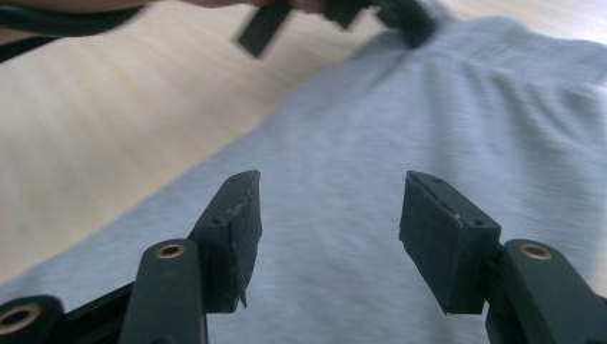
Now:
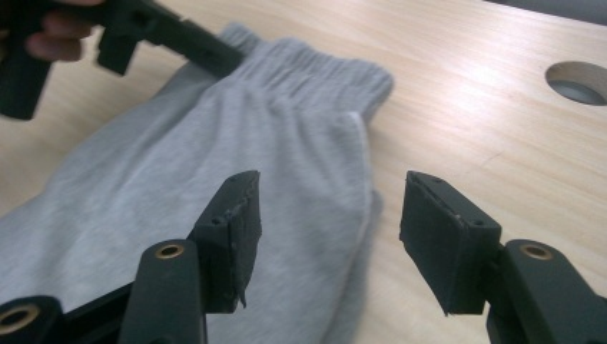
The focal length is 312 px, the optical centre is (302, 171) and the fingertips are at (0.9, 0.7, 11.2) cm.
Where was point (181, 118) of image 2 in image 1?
[386, 78]
